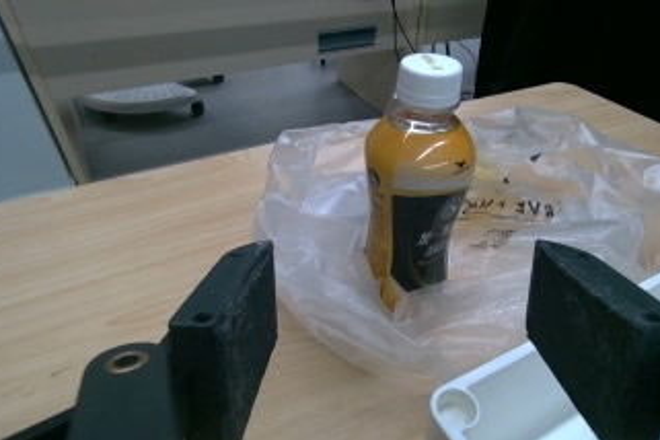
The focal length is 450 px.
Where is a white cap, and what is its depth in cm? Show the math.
Position in the image: (430, 72)
Opposite edges: (397, 81), (461, 81)
Apparent size = 461 − 397 = 64 px
True size ≈ 2.9 cm
Distance = focal length × true size / apparent size = 450 × 2.9 / 64 = 20.4 cm
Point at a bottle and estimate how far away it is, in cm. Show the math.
Position in the image: (420, 155)
Opposite edges: (369, 183), (470, 181)
Apparent size = √((470 − 369)² + (183 − 181)²) = 101 px
True size ≈ 5.1 cm
Distance = focal length × true size / apparent size = 450 × 5.1 / 101 = 22.7 cm
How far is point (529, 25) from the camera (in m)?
1.343
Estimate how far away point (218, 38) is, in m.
1.277
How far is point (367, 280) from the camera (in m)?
0.238
